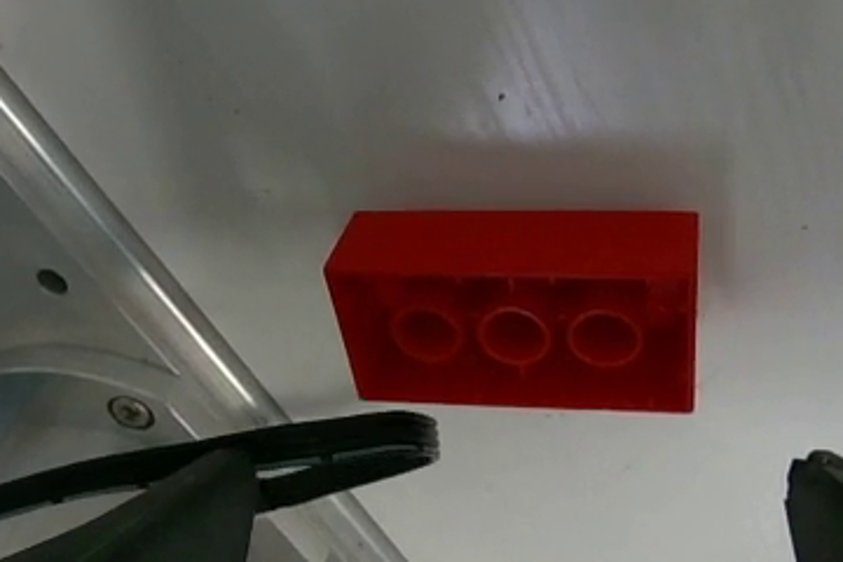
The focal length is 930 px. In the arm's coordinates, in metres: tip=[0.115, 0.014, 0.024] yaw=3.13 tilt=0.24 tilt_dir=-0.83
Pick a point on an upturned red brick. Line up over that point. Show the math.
Upturned red brick: at (518, 312)
Spot straight below the gripper: (538, 375)
Gap right in the picture ≈ -0.004 m
Gap up in the picture ≈ 0.010 m
Picture right, in the arm's axes = (cos(yaw), sin(yaw)) = (cos(3.13), sin(3.13)) = (-1.000, 0.012)
Picture up, in the arm's axes = (-sin(yaw), cos(yaw)) = (-0.012, -1.000)
Move = gap right · picture right + gap up · picture up = -0.004 · (-1.000, 0.012) + 0.010 · (-0.012, -1.000) = (0.004, -0.010) m
Goal = tip + move = (0.115, 0.014) + (0.004, -0.010) = (0.119, 0.004) m
Length of the move = √(0.004² + (-0.010)²) = 0.011 m
Already lined up (within 0.02 m)? 0.011 < 0.02, so yes
